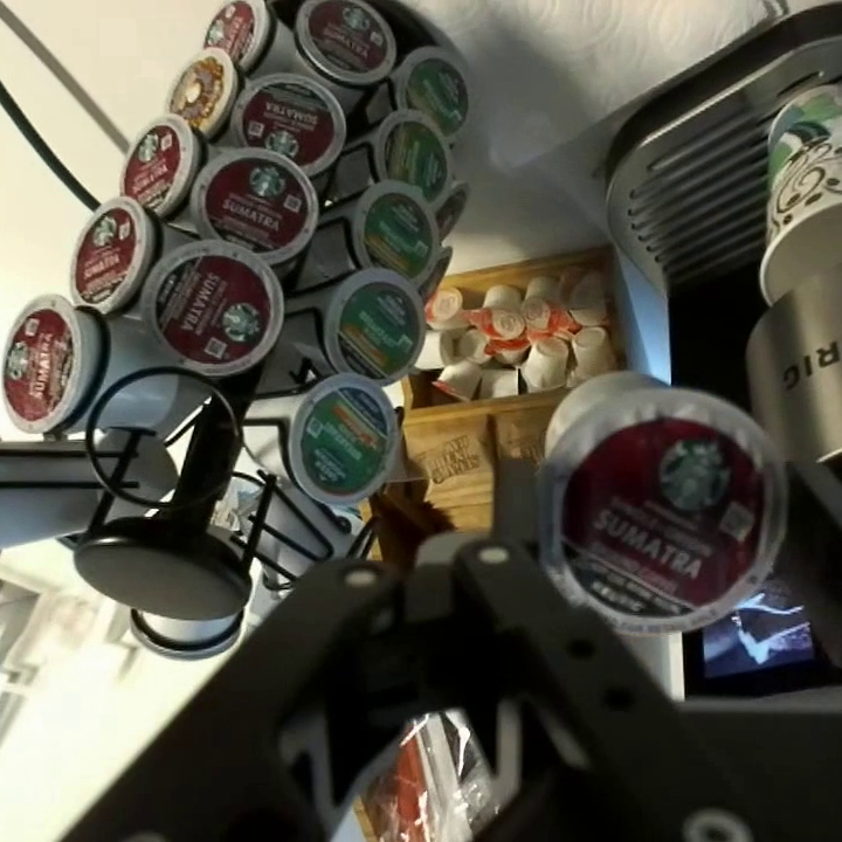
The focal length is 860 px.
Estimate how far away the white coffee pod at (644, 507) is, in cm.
15.5
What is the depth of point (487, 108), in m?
0.524
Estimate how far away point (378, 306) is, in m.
0.353
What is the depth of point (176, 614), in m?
0.343
